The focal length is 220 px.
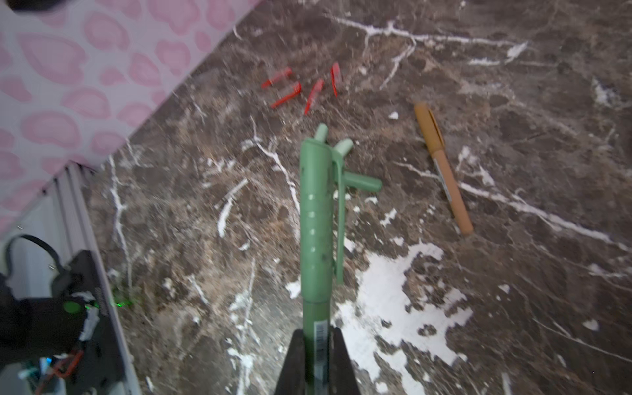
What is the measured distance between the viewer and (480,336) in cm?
17.7

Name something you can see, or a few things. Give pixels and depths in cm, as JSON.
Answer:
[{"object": "green pen", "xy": [313, 310], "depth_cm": 8.5}]

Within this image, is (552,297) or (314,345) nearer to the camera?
(314,345)

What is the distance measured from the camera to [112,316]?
0.960ft

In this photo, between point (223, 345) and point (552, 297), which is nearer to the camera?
point (552, 297)

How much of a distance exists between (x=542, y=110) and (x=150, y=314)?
1.591 feet

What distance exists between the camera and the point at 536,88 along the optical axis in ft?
0.738

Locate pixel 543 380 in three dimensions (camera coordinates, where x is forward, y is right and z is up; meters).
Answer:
(0.159, 0.165, -0.123)

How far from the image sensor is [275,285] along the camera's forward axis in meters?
0.241

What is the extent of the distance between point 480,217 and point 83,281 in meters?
0.502

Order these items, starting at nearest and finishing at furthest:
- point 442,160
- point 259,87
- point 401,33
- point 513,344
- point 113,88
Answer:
1. point 513,344
2. point 442,160
3. point 401,33
4. point 259,87
5. point 113,88

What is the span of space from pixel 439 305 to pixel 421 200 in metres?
0.090

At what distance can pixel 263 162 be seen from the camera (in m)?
0.300

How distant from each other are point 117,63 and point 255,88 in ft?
0.941

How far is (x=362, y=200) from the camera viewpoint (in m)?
0.241

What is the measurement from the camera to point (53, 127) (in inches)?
15.93

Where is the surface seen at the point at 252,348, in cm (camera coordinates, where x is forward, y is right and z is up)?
(22.7, -6.3, -14.5)

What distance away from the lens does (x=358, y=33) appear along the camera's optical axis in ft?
1.062
